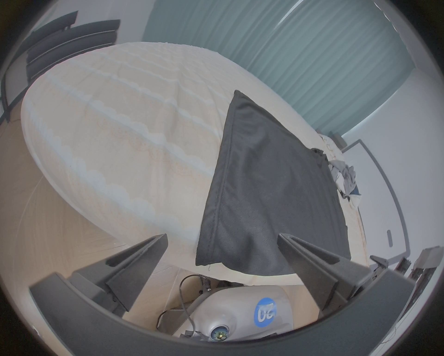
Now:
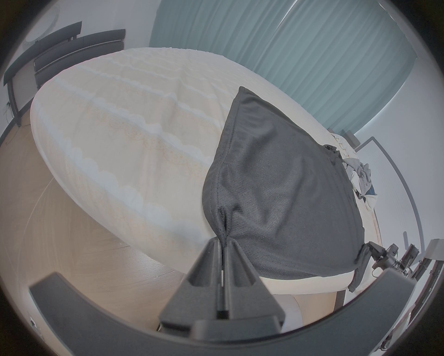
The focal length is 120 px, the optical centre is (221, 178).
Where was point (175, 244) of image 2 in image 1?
[185, 247]
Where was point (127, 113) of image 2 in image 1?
[129, 120]
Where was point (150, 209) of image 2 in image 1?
[162, 219]
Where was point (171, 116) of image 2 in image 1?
[173, 125]
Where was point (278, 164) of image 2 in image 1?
[270, 171]
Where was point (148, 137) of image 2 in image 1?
[154, 148]
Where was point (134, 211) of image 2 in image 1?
[147, 221]
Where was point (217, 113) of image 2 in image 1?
[215, 121]
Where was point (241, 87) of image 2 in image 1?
[236, 91]
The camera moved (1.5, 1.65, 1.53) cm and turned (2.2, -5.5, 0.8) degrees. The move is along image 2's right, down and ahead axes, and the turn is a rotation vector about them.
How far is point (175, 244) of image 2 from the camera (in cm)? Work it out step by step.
Match in image 1: (185, 247)
Lens distortion: too large to triangulate
Depth ≈ 9.1 cm
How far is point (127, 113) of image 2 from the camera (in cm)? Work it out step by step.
Match in image 1: (129, 120)
Lens distortion: too large to triangulate
Depth ≈ 11.7 cm
